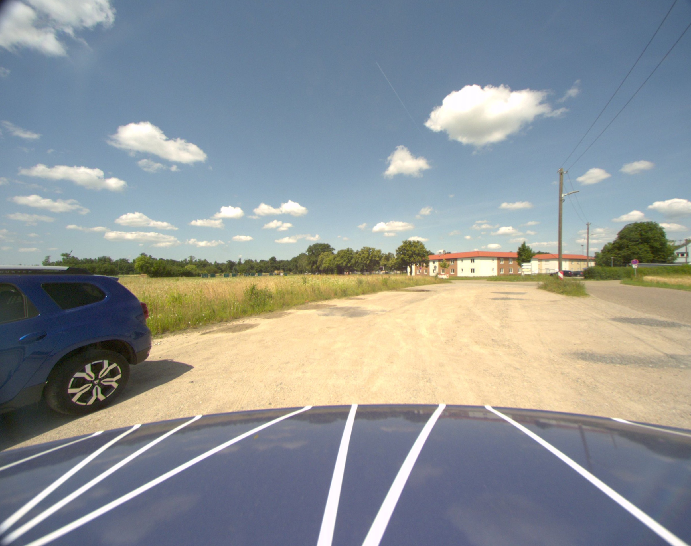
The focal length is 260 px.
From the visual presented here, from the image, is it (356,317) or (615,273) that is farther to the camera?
(615,273)

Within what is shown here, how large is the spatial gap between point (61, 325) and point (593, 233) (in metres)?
56.7

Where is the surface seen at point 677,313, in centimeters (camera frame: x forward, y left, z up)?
(818, -1102, -134)

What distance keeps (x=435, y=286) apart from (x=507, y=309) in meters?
17.8

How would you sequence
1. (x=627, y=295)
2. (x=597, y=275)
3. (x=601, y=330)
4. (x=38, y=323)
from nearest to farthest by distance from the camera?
(x=38, y=323) → (x=601, y=330) → (x=627, y=295) → (x=597, y=275)

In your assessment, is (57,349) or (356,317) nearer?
(57,349)

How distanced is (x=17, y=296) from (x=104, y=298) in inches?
27.8

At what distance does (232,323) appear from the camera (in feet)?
29.7

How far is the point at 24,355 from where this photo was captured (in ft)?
8.53

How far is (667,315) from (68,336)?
47.2ft

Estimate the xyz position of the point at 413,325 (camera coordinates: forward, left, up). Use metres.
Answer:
(8.06, -2.16, -1.64)

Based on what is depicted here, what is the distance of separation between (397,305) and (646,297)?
39.6 feet

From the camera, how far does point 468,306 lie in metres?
11.8

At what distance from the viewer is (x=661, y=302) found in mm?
10526

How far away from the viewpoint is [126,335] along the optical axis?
11.2ft

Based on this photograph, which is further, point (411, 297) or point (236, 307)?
point (411, 297)

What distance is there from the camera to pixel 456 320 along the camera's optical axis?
8.61m

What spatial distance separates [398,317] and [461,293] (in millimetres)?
10759

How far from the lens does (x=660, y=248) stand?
68.1 m

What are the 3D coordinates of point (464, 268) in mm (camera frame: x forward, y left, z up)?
(73451, -34261, 1194)

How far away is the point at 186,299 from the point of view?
9485mm

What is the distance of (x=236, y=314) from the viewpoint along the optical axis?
9603mm

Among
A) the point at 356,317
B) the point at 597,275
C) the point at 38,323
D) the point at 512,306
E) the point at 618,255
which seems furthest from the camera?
the point at 618,255
